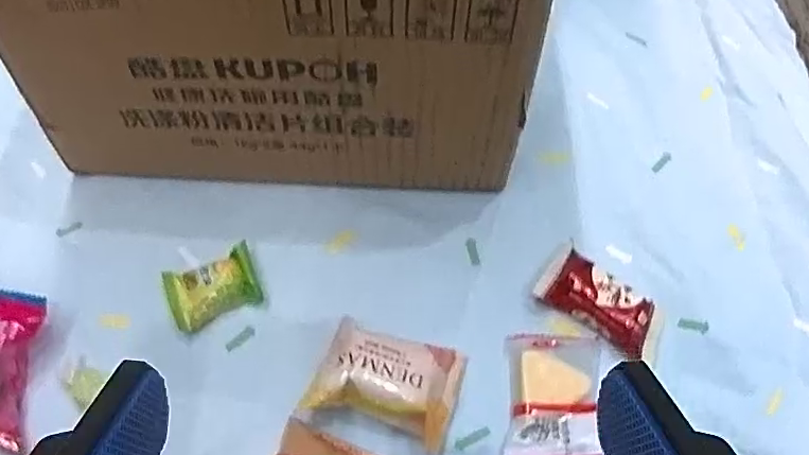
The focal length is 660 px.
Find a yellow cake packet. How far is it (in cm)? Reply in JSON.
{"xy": [388, 380], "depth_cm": 24.3}
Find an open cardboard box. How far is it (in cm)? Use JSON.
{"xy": [269, 48], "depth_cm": 24.0}
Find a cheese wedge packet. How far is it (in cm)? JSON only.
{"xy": [547, 395], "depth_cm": 25.8}
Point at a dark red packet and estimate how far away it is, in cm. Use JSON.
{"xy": [596, 296], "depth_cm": 27.3}
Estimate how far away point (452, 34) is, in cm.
22.9
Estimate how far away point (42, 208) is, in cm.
32.0
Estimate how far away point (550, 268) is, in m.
0.29
